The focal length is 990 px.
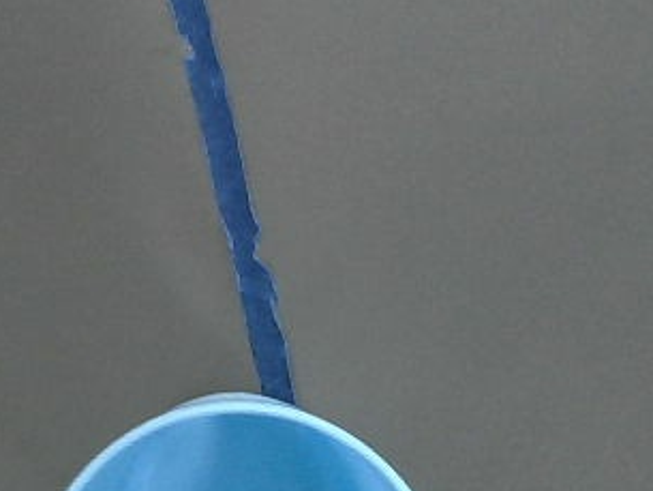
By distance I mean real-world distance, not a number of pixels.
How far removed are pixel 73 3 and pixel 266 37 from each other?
53 mm

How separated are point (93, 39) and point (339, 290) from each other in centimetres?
9.4

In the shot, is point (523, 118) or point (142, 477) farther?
point (523, 118)

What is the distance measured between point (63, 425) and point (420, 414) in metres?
0.09

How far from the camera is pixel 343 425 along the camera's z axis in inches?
10.48

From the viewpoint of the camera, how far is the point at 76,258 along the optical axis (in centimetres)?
25.8

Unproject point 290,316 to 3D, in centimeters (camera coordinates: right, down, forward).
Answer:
(-1.0, 1.9, 26.5)

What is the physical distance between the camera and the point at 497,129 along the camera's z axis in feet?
0.89

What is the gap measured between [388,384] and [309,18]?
0.10 m

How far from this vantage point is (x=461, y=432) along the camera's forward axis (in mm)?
270

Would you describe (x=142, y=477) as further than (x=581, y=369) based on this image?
No

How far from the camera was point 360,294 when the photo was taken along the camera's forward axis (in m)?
0.27

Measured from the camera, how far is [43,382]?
25.7cm

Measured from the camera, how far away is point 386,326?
0.27 m

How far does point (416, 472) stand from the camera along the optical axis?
10.57 inches

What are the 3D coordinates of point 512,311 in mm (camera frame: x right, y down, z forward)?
(48, 17, 272)

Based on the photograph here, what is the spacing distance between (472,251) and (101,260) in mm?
98

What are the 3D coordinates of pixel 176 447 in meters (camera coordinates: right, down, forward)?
(-0.038, 0.051, 0.252)

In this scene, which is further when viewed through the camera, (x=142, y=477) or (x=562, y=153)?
(x=562, y=153)

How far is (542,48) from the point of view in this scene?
273mm
